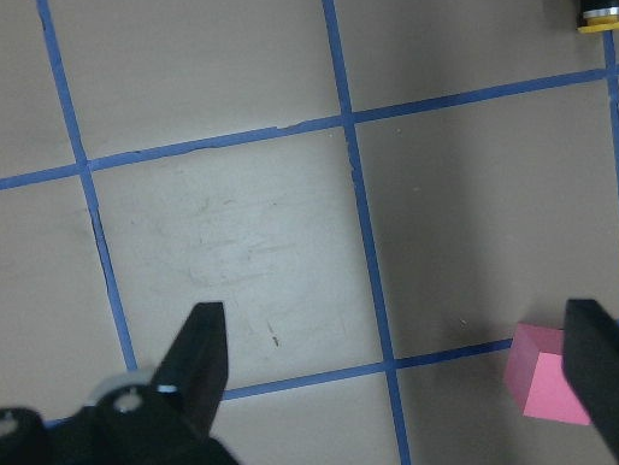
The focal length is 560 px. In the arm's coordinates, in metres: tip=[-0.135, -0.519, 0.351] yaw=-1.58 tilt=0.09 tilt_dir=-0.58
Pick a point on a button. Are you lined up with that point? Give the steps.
Button: at (600, 13)
Going straight down, the gripper lands at: (357, 167)
Error right in the image ≈ 0.199 m
Error up in the image ≈ 0.127 m
Image right, in the arm's axes = (cos(yaw), sin(yaw)) = (cos(-1.58), sin(-1.58)) = (-0.009, -1.000)
Image up, in the arm's axes = (-sin(yaw), cos(yaw)) = (1.000, -0.009)
Move = error right × image right + error up × image up = 0.199 × (-0.009, -1.000) + 0.127 × (1.000, -0.009) = (0.125, -0.200) m
Goal = tip + move = (-0.135, -0.519) + (0.125, -0.200) = (-0.010, -0.719) m
Length of the move = √(0.125² + (-0.200)²) = 0.236 m
Lined up (within 0.02 m)? 0.236 ≥ 0.02, so no
